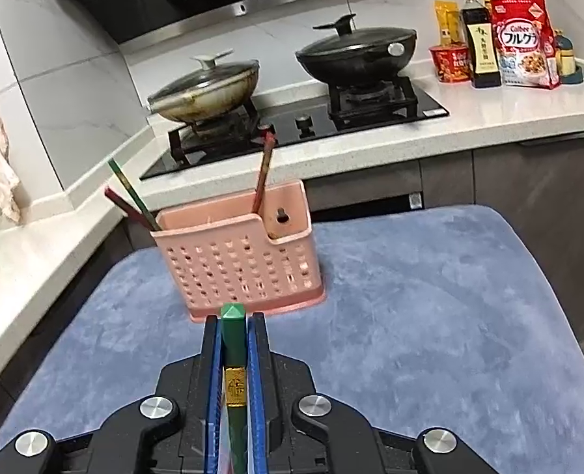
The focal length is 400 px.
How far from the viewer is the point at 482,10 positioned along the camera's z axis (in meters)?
0.855

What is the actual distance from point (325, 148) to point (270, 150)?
1.223 feet

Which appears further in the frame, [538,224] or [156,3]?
[156,3]

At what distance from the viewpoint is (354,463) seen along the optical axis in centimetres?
6.0

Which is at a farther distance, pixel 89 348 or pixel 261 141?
pixel 261 141

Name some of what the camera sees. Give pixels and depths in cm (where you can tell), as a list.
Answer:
- green chopstick (236, 437)
- basket (241, 258): 46.9 cm

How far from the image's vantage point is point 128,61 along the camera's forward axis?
124.8 centimetres

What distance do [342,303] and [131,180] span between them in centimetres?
71.6

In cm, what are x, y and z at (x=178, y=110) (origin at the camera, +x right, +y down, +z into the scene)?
(-27.9, -31.9, 95.1)

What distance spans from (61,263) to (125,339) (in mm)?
254

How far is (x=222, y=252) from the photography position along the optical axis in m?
0.464

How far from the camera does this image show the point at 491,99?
874 millimetres

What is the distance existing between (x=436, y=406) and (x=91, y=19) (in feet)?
4.432

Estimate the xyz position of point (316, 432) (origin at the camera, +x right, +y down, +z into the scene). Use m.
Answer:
(0.006, 0.037, 0.070)

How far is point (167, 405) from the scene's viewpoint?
0.233ft

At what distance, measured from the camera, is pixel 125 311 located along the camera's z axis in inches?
22.83

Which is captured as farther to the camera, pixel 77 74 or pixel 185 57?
pixel 185 57

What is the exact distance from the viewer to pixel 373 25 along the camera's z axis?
3.798 ft
